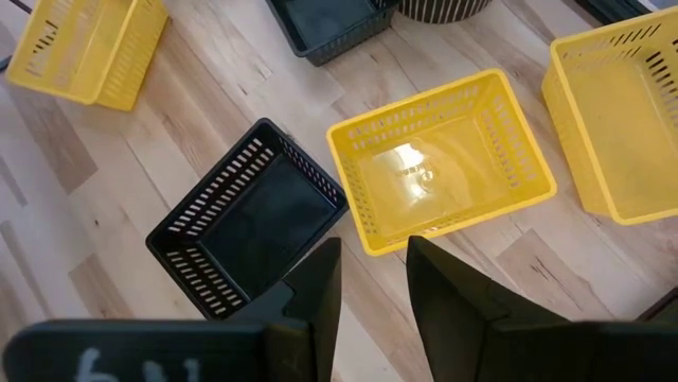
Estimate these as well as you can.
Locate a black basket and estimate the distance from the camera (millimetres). 249,216, 347 mm
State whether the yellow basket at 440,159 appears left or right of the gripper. Right
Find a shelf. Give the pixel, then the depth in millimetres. No shelf in this image
